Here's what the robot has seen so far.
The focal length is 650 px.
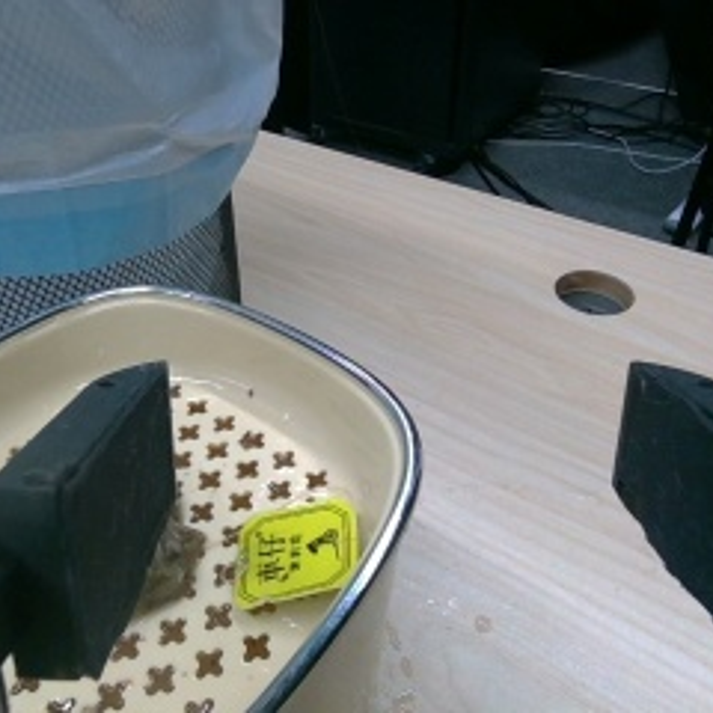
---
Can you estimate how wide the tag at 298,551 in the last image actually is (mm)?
33 millimeters.

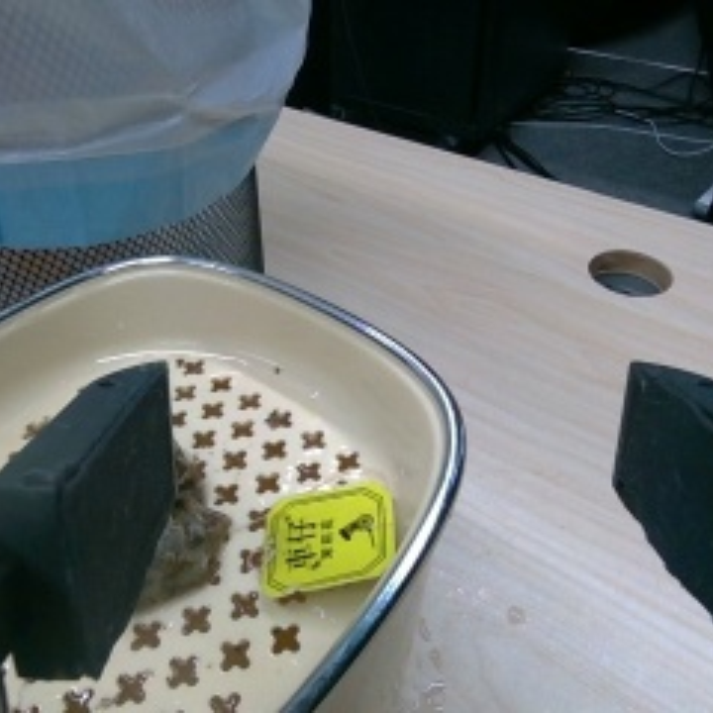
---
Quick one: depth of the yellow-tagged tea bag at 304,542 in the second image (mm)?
154 millimeters.

